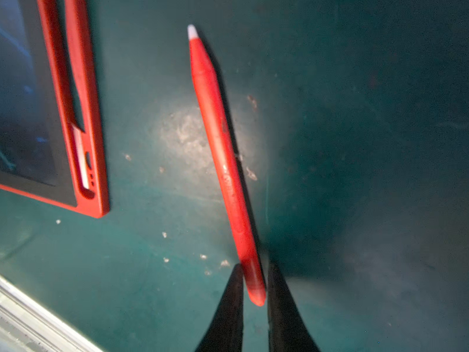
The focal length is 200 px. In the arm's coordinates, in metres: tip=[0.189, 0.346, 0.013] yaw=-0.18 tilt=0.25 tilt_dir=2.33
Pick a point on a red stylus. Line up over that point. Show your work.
Red stylus: at (205, 79)
Where the gripper would land: (252, 277)
Offset right in the image ≈ -0.015 m
Offset up in the image ≈ 0.083 m
Image right, in the arm's axes = (cos(yaw), sin(yaw)) = (cos(-0.18), sin(-0.18)) = (0.984, -0.179)
Image up, in the arm's axes = (-sin(yaw), cos(yaw)) = (0.179, 0.984)
Move = offset right × image right + offset up × image up = -0.015 × (0.984, -0.179) + 0.083 × (0.179, 0.984) = (0.000, 0.084) m
Target = tip + move = (0.189, 0.346) + (0.000, 0.084) = (0.189, 0.430) m
Length of the move = √(0.000² + 0.084²) = 0.084 m
Lined up before moving (within 0.02 m)? 0.084 ≥ 0.02, so no
